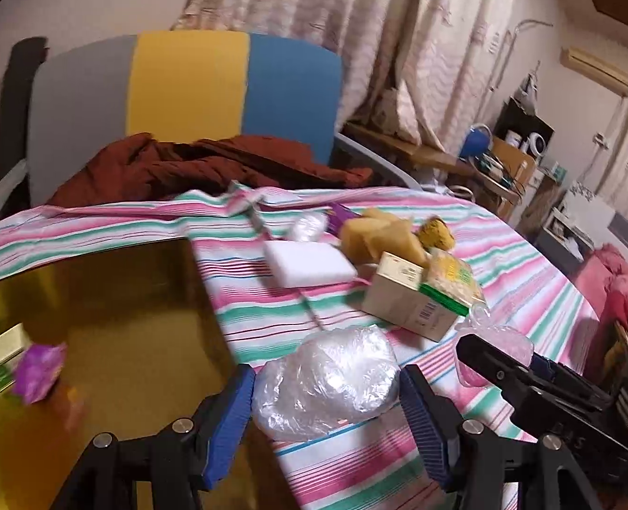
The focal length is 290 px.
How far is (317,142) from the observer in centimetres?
103.1

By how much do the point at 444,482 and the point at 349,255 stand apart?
307 mm

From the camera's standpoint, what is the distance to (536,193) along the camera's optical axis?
2020mm

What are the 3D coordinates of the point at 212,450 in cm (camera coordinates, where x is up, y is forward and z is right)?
(-5.2, 6.2, -2.9)

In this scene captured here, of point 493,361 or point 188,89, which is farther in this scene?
point 188,89

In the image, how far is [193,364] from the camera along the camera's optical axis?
200mm

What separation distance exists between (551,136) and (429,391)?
303.4 centimetres

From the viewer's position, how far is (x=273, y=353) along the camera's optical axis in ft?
0.735

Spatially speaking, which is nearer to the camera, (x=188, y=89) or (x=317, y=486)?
(x=317, y=486)

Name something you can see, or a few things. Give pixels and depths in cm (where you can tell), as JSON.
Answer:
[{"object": "beige carton", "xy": [409, 299], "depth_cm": 27.0}, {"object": "striped tablecloth", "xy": [380, 481], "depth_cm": 14.8}, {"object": "gold tray", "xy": [98, 292], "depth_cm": 22.3}, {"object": "snack pack", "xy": [451, 280], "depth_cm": 25.4}, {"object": "purple wrapper", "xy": [39, 370]}, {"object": "brown garment", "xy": [201, 165], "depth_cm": 49.5}]

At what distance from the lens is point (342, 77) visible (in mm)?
1059

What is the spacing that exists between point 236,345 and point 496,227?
730mm

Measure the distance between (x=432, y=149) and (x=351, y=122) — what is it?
42.7 centimetres

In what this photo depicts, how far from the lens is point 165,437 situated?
0.202 feet

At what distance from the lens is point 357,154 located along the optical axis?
0.974 meters

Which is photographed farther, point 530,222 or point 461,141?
point 530,222

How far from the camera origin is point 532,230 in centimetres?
217.6

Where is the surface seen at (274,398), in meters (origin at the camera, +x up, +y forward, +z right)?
(-0.055, 0.102, -0.016)
